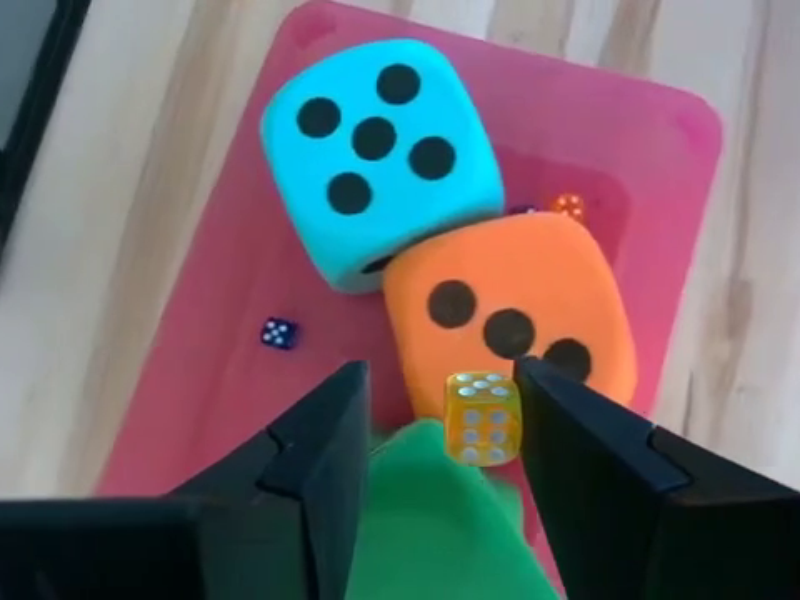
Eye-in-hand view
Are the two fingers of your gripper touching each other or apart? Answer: The two fingers are apart.
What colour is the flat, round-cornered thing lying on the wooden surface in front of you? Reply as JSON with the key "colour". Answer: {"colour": "pink"}
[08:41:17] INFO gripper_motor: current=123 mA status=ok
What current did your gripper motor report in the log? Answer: My gripper motor reported a current of 123 mA.
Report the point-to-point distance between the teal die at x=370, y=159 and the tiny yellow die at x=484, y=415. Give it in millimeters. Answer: roughly 129 millimeters
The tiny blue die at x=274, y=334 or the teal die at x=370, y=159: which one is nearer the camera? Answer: The nearer one is the teal die.
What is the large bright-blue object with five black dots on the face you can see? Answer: A large die
